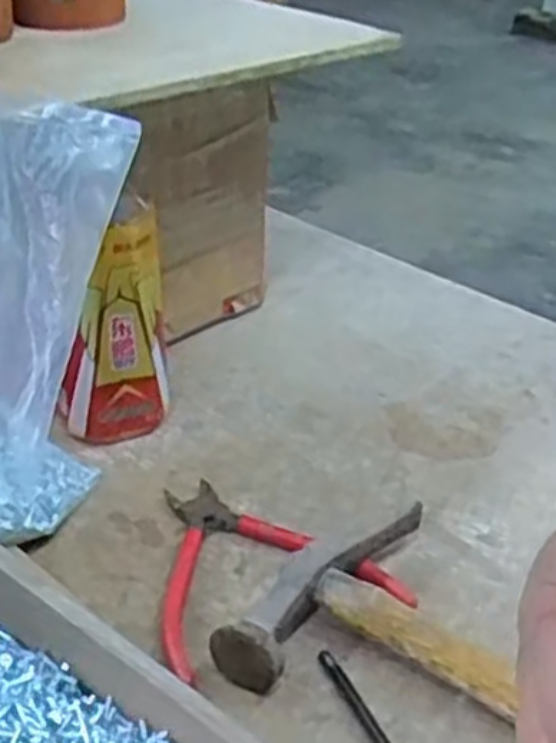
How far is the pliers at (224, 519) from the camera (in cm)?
51.2
